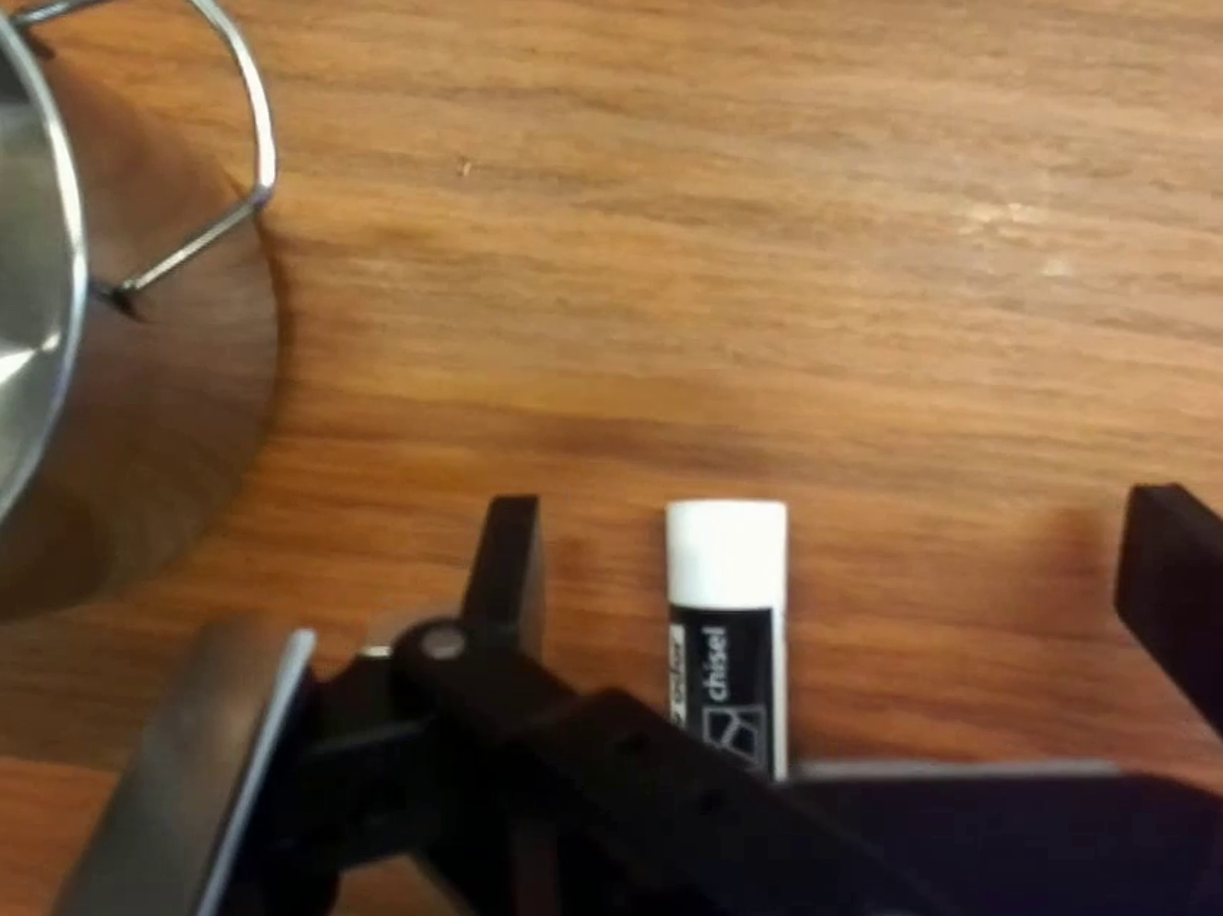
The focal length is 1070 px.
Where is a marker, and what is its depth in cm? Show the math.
Pixel: (727, 638)
Edges: (667, 639), (785, 639)
Size in pixels = 785 − 667 = 118 px
Real size ≈ 1.9 cm
Distance from the camera = focal length × real size / size in pixels = 1070 × 1.9 / 118 = 17.2 cm
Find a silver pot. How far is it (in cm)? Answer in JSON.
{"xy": [170, 369], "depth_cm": 14.5}
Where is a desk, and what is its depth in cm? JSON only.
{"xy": [883, 169], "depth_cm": 18.3}
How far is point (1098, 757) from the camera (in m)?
0.178
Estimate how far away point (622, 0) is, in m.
0.187
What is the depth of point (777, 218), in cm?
18.4
